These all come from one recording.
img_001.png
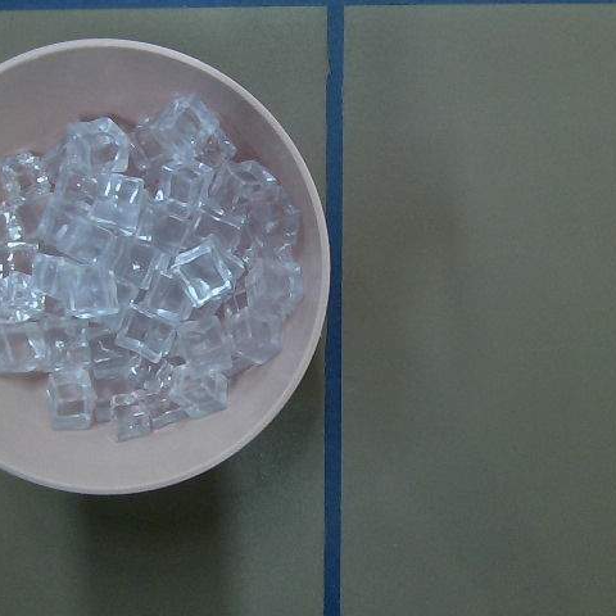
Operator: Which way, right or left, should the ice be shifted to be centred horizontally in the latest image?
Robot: right
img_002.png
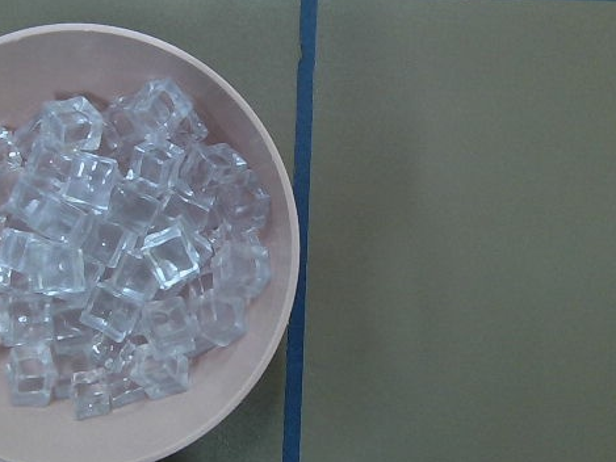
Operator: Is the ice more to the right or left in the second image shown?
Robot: left
